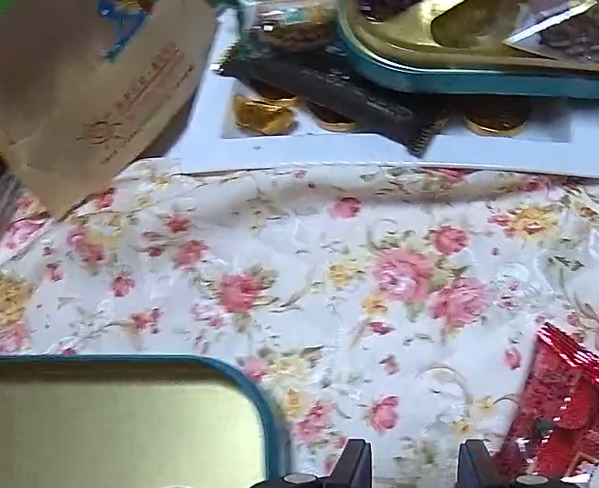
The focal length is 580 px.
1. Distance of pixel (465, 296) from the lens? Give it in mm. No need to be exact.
Approximately 262 mm
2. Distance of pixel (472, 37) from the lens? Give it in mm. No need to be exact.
Approximately 259 mm
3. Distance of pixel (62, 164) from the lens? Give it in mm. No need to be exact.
Approximately 311 mm
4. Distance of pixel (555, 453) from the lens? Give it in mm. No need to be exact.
Approximately 199 mm
